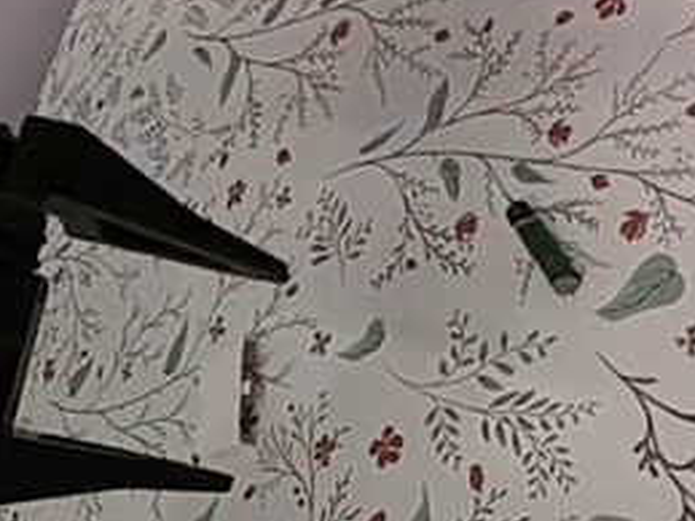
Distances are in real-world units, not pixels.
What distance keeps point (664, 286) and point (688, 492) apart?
0.227 feet

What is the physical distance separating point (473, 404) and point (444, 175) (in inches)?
4.09

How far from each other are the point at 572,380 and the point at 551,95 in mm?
118

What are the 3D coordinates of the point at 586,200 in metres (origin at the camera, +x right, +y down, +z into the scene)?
(0.087, -0.023, 0.329)

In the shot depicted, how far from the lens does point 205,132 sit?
1.815 feet

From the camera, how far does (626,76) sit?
0.334m

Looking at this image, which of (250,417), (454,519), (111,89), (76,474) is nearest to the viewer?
(76,474)

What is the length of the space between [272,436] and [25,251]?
0.187 meters

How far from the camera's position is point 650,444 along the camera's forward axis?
0.905 ft

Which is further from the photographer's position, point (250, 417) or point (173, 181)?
point (173, 181)

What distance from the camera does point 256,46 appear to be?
0.542 m

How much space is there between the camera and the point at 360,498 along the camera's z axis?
1.167 ft

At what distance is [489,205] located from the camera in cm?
36.2

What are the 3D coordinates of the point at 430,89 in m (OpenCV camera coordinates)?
(0.038, -0.078, 0.414)

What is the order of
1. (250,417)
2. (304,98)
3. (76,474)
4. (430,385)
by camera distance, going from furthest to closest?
(304,98) > (250,417) > (430,385) > (76,474)

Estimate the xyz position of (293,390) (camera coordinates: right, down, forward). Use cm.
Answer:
(-2.4, 5.9, 41.0)

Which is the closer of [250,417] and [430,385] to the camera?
[430,385]

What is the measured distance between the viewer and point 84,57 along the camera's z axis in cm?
76.1

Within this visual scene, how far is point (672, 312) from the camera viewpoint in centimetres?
28.7

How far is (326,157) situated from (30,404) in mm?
301

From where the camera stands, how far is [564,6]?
370 mm

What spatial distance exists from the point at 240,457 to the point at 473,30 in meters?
0.225
